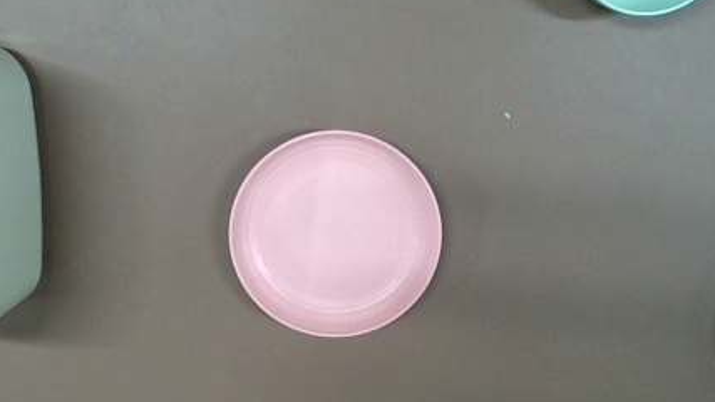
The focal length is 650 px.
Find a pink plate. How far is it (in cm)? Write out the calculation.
Location: (335, 231)
Opposite edges: (228, 234), (442, 234)
Span in pixels = 442 − 228 = 214 px
Real span ≈ 20.4 cm
Depth = focal length × real span ÷ span in pixels = 650 × 20.4 ÷ 214 = 62.0 cm
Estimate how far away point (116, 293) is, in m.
0.653
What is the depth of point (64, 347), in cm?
66.8
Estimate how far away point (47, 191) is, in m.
0.632
